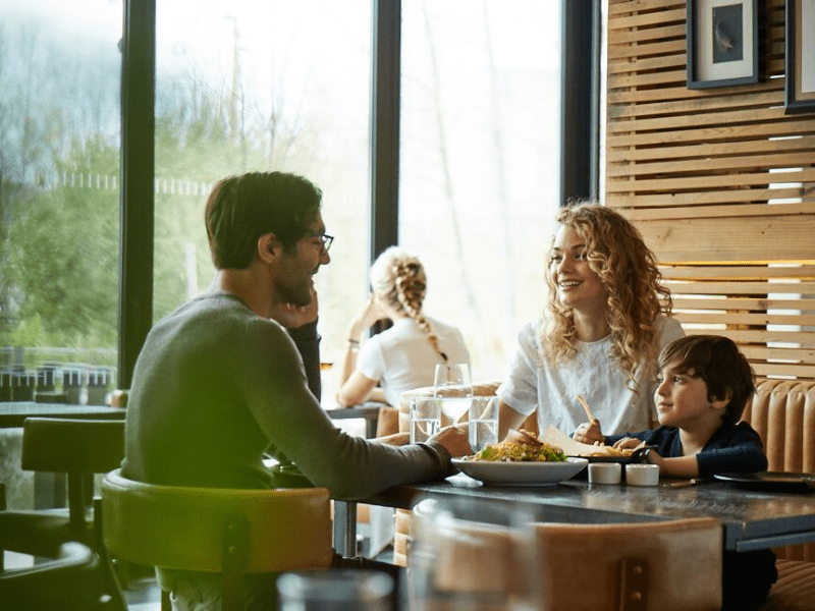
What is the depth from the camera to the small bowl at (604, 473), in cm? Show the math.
Edge pixels: (587, 473), (621, 473)
Physical span across the line of sight ≈ 7.0 cm
Span in the image = 621 - 587 = 34 px
Focal length ≈ 1130 px
Distance = focal length × physical span / span in the image = 1130 × 7.0 / 34 = 232.6 cm
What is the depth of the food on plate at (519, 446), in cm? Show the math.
Edge pixels: (473, 456), (566, 456)
Physical span across the line of sight ≈ 19.4 cm
Span in the image = 566 - 473 = 93 px
Distance = focal length × physical span / span in the image = 1130 × 19.4 / 93 = 235.7 cm
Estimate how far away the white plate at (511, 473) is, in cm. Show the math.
Edge pixels: (454, 466), (587, 464)
Physical span across the line of sight ≈ 27.1 cm
Span in the image = √((587 - 454)² + (466 - 464)²) = 133 px
Distance = focal length × physical span / span in the image = 1130 × 27.1 / 133 = 230.2 cm
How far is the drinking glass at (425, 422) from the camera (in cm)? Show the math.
Edge pixels: (424, 396), (424, 442)
Physical span across the line of sight ≈ 9.9 cm
Span in the image = 442 - 396 = 46 px
Distance = focal length × physical span / span in the image = 1130 × 9.9 / 46 = 243.2 cm
